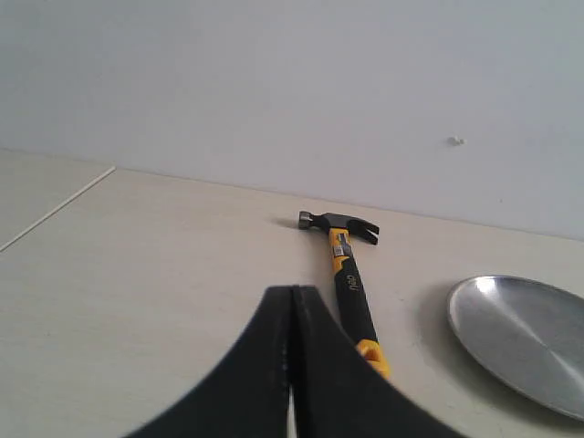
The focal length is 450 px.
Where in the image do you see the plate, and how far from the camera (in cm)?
[525,339], 45.2 cm

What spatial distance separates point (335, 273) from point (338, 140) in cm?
22.9

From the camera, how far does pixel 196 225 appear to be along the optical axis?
58.7 cm

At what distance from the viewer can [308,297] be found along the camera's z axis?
10.8 cm

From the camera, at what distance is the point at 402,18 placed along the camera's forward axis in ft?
1.844

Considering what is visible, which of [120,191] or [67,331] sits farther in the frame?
[120,191]

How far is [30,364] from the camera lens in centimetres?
35.9

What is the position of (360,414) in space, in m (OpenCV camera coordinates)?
(0.010, 0.031, 0.064)

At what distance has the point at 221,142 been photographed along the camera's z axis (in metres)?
0.678

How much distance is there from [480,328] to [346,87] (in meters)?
0.343

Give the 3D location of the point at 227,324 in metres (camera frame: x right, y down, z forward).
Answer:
(-0.059, 0.119, 0.426)

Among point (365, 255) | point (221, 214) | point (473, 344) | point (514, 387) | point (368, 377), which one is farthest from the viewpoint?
point (221, 214)

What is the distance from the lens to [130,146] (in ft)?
2.304

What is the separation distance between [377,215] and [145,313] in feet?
1.233

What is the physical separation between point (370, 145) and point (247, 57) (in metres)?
0.211

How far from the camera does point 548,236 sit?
2.221ft

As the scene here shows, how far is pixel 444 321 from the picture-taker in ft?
1.533

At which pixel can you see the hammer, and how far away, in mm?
(345, 284), 464 mm

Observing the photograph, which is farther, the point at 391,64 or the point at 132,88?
the point at 132,88
